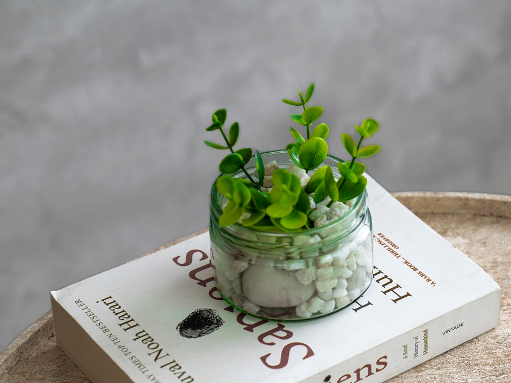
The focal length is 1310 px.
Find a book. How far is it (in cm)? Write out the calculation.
Location: (252, 358)
Endpoints: (83, 370), (497, 293)
Span in pixels = √((497 − 83)² + (370 − 293)²) = 421 px
Physical span ≈ 21.6 cm
Distance from the camera = focal length × physical span ÷ span in pixels = 1310 × 21.6 ÷ 421 = 67.2 cm
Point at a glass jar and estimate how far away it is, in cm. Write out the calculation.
Location: (292, 257)
Endpoints: (214, 264), (372, 251)
Span in pixels = √((372 − 214)² + (264 − 251)²) = 159 px
Physical span ≈ 8.0 cm
Distance from the camera = focal length × physical span ÷ span in pixels = 1310 × 8.0 ÷ 159 = 65.9 cm
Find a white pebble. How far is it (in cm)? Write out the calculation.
Location: (274, 286)
Endpoints: (242, 279), (312, 295)
Span in pixels = √((312 − 242)² + (295 − 279)²) = 72 px
Physical span ≈ 3.6 cm
Distance from the camera = focal length × physical span ÷ span in pixels = 1310 × 3.6 ÷ 72 = 65.5 cm
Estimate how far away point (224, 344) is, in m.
0.664
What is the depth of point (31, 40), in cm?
87.3
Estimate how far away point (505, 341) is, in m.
0.718
